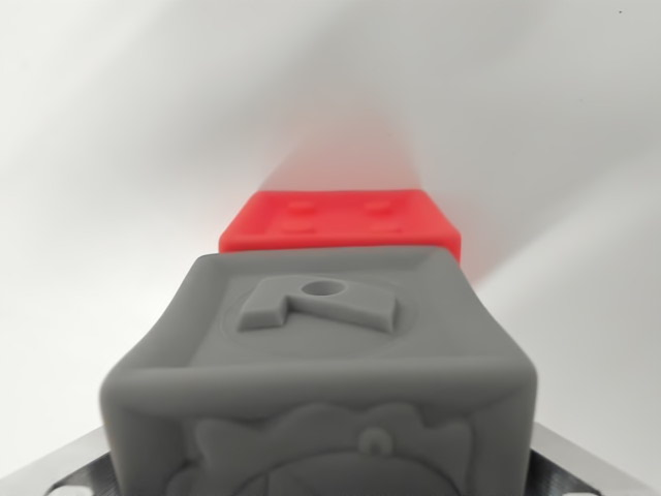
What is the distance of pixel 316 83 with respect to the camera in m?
0.156

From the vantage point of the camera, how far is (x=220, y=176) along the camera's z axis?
164mm

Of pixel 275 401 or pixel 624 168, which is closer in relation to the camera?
pixel 275 401

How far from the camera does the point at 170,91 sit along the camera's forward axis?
0.157 metres

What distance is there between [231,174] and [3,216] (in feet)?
0.246

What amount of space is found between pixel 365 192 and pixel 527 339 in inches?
3.00

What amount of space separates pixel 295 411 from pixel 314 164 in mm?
106

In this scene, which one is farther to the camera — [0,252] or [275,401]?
[0,252]

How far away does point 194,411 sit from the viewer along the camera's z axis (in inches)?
2.73

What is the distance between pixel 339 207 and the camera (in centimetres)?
15.0

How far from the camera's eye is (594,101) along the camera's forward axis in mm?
157

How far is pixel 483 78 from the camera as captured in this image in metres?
0.155

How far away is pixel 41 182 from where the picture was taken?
0.542 feet

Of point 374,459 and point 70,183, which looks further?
point 70,183

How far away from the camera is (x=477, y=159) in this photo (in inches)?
6.40

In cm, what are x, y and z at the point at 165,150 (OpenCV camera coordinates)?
(-5.3, -3.1, 16.2)

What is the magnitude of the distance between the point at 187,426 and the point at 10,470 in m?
0.174

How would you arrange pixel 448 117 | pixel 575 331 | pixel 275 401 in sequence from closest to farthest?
pixel 275 401
pixel 448 117
pixel 575 331

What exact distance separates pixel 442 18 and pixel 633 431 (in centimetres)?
15.9

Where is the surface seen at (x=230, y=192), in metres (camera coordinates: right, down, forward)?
(-0.034, -0.018, 0.166)

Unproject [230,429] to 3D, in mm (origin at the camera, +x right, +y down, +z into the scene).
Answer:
(-14, 24, 70)

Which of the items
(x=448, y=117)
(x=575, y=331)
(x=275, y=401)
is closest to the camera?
(x=275, y=401)

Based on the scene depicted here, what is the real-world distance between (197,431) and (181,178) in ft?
0.360
